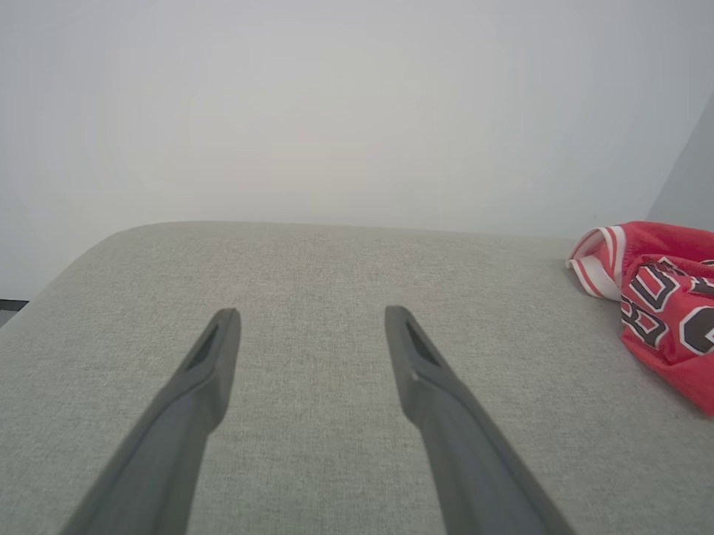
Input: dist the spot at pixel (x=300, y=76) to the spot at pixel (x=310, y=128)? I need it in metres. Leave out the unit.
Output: 0.081
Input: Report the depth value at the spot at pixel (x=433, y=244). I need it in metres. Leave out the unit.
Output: 0.412
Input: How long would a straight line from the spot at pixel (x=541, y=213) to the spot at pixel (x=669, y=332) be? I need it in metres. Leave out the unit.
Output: 0.486
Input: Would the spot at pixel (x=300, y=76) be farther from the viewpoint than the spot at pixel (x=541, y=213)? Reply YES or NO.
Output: NO
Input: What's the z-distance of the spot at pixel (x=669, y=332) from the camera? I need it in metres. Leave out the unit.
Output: 0.266
